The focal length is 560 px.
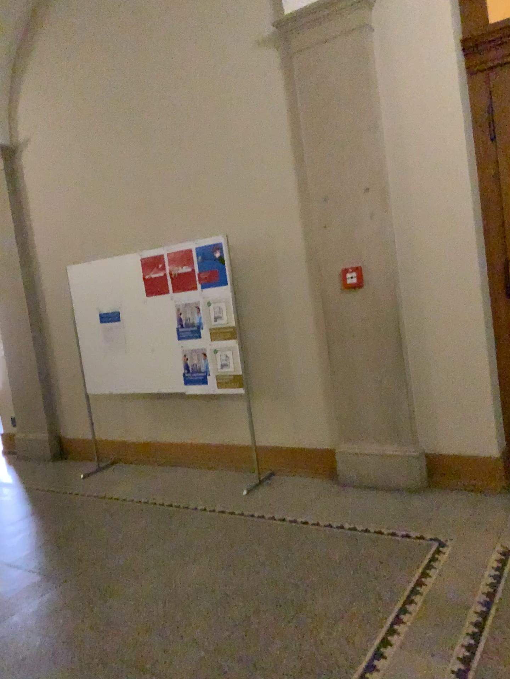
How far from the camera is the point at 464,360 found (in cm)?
364

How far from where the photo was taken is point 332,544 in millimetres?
3195

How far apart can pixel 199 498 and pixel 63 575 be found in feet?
3.88

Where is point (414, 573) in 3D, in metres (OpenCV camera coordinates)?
(0.79, 1.18, 2.76)

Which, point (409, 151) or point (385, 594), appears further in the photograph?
point (409, 151)

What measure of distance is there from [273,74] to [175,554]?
334 centimetres

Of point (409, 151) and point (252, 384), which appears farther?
point (252, 384)

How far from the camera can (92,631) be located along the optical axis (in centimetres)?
262

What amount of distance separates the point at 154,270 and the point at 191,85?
1521 millimetres

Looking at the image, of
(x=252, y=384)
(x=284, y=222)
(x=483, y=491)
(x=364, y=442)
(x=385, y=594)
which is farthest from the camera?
(x=252, y=384)

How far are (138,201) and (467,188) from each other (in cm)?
273

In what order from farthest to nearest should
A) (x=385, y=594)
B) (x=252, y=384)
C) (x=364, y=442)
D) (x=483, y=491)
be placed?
1. (x=252, y=384)
2. (x=364, y=442)
3. (x=483, y=491)
4. (x=385, y=594)

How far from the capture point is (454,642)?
2.22 m

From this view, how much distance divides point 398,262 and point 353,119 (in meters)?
0.99

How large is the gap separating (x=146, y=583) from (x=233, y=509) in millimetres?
1001

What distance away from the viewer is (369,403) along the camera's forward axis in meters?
3.91

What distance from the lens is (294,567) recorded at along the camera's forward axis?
9.76 feet

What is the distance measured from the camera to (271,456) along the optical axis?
14.9ft

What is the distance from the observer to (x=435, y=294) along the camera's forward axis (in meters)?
3.68

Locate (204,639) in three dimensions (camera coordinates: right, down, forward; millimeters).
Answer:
(-214, 1338, 2451)

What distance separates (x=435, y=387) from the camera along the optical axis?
3.77m

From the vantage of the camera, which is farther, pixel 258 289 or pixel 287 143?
pixel 258 289

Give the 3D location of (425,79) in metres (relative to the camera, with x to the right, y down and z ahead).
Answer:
(1.07, -1.58, 3.52)
